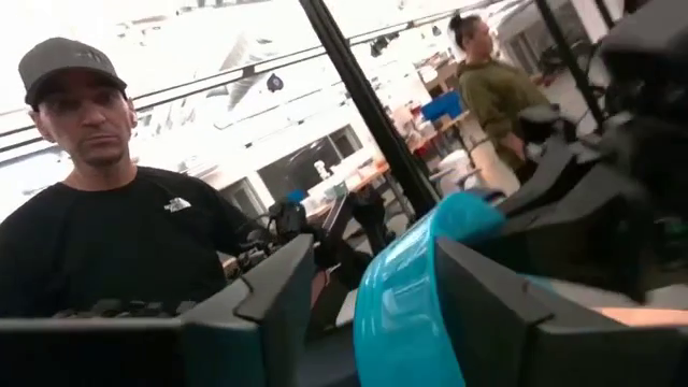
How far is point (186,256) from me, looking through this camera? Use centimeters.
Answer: 75.3 centimeters.
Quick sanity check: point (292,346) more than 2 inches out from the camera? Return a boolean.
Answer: True
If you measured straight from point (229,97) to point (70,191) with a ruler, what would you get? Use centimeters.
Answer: 363.2 centimeters.
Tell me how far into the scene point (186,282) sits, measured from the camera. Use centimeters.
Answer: 72.9 centimeters.
